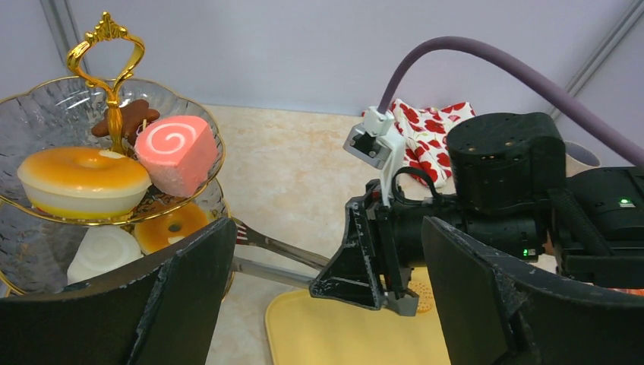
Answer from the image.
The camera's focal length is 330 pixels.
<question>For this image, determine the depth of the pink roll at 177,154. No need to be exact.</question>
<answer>Measured from the camera, the pink roll at 177,154 is 23cm away.</answer>
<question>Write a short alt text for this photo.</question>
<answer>A black robot arm works at a table beside a tiered glass stand of toy-like cakes and pastries.</answer>
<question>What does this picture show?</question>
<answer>It shows a robot arm with a black gripper over a table, with a tiered stand of pastries on the left, a yellow board below and a red and white cloth behind.</answer>
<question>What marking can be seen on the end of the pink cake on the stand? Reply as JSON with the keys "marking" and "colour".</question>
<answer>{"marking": "swirl", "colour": "white or pale pink"}</answer>
